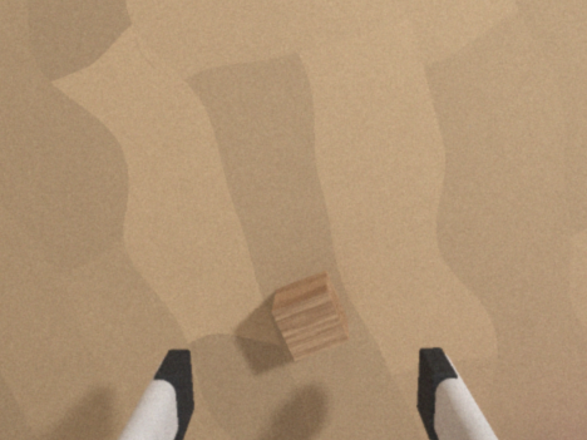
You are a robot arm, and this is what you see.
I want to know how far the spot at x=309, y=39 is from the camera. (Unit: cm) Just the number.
19.2
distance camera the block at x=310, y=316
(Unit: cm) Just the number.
19.5
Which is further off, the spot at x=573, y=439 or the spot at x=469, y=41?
spot at x=573, y=439
